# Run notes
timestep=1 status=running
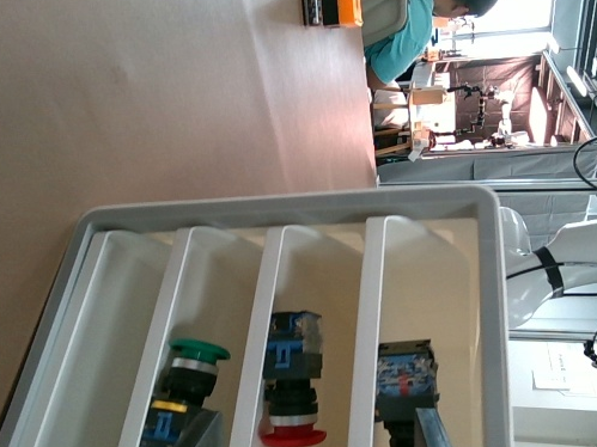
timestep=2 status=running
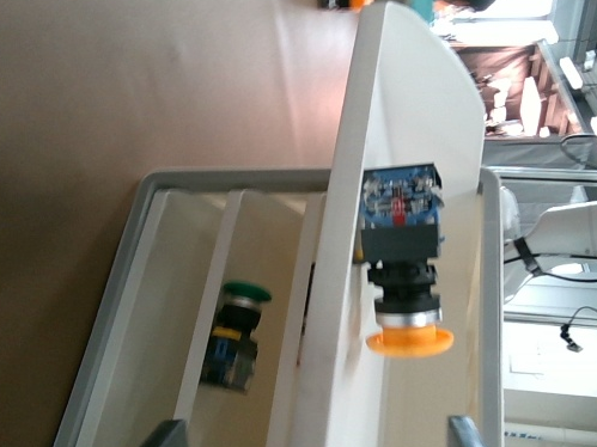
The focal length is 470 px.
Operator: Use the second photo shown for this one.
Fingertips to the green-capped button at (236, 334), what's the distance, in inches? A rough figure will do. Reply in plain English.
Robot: 7 inches.
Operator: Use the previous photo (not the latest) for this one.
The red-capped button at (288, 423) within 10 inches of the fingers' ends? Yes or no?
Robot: yes
